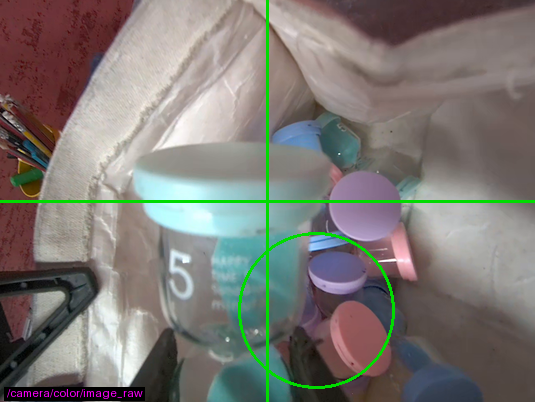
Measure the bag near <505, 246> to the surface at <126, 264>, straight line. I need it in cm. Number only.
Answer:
25.1
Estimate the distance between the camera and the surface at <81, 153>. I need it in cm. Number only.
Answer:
12.5
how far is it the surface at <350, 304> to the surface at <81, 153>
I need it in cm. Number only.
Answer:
19.9
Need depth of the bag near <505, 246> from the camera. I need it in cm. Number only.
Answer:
21.9
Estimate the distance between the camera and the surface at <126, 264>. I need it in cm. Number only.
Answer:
15.6
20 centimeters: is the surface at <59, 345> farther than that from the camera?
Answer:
No
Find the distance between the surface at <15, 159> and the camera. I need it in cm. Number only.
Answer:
41.0
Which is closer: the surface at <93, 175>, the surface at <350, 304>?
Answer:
surface at <93, 175>
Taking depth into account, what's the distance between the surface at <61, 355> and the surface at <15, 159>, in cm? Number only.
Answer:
43.2
